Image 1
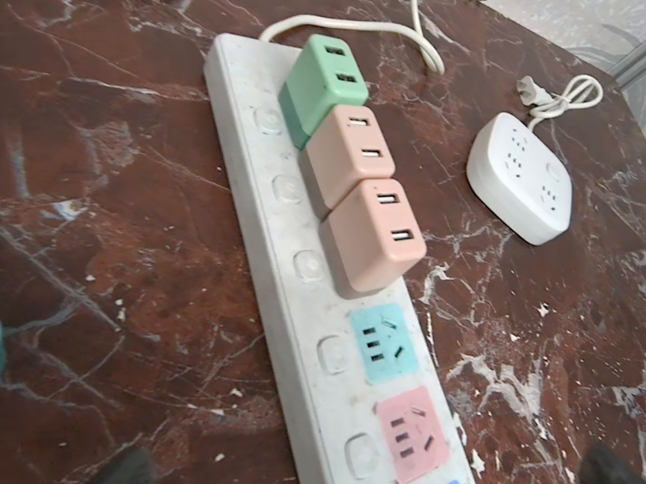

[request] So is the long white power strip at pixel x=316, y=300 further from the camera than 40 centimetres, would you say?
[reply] No.
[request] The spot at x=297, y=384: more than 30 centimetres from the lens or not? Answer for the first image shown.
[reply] No.
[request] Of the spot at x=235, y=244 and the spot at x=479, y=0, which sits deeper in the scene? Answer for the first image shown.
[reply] The spot at x=479, y=0.
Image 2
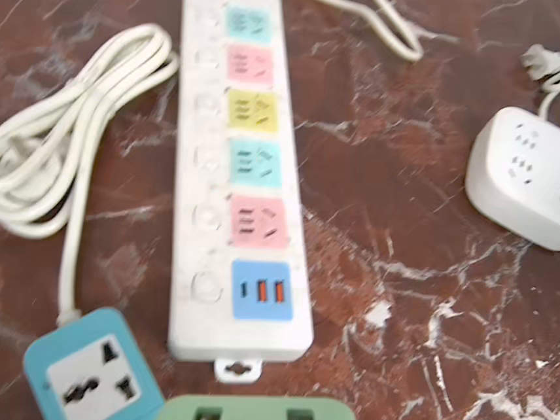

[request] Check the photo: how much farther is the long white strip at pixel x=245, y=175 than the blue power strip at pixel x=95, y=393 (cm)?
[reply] 8.8 centimetres.
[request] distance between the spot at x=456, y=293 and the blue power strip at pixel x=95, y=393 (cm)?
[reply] 24.6 centimetres.
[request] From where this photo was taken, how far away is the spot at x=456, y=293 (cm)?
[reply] 31.7 centimetres.
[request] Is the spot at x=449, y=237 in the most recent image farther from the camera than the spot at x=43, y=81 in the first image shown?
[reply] Yes.
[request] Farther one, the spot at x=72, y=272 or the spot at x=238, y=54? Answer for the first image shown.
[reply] The spot at x=238, y=54.
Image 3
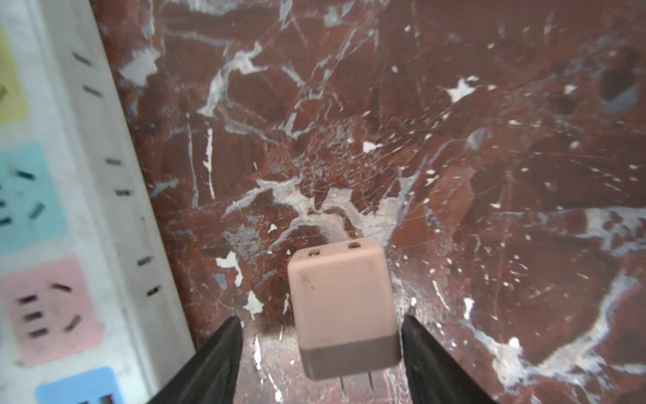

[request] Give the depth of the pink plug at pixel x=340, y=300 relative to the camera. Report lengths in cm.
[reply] 9.2 centimetres.
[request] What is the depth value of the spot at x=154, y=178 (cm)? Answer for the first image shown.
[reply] 25.1 centimetres.
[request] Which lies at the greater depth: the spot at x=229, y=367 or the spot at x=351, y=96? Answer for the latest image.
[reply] The spot at x=351, y=96.
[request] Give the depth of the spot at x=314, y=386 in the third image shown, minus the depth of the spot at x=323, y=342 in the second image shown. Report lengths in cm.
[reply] -15.4 centimetres.
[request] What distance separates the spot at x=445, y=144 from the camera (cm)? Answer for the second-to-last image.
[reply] 39.4 centimetres.
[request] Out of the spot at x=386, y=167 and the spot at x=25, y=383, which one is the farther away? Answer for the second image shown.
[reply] The spot at x=386, y=167.
